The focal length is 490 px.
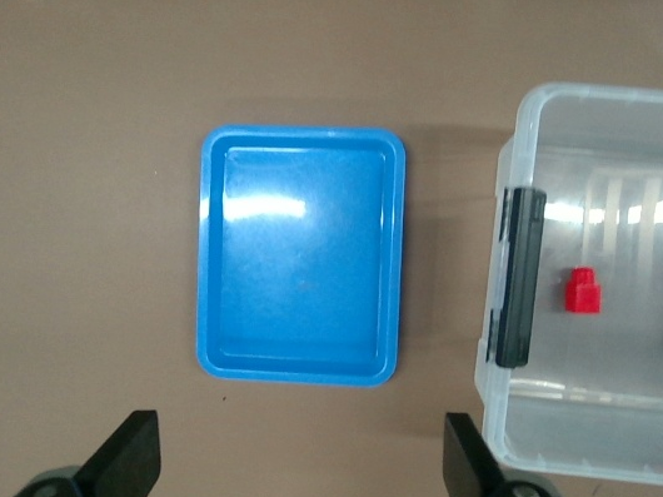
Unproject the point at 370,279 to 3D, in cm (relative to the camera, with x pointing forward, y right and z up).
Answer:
(65.2, 5.3, -4.2)

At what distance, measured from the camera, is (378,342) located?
25.40 inches

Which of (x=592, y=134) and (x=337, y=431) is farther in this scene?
(x=337, y=431)

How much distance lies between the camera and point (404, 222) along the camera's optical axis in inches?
25.49

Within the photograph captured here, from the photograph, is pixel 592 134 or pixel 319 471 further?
pixel 319 471

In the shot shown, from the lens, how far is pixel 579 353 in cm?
63.5

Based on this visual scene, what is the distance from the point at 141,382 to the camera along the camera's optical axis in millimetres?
672

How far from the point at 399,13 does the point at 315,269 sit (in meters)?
0.358

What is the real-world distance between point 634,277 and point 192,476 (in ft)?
2.160

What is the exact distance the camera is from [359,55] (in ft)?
2.126

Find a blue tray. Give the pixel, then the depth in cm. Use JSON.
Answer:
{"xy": [299, 138], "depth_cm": 62.6}

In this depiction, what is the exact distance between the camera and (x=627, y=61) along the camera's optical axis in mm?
629

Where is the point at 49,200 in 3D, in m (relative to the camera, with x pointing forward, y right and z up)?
(0.675, -0.394, 0.066)

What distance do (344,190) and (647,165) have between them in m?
0.395

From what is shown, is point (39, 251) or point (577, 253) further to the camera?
point (39, 251)

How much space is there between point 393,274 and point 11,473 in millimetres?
616

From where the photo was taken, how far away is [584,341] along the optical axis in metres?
0.635

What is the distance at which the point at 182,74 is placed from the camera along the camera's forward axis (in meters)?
0.662
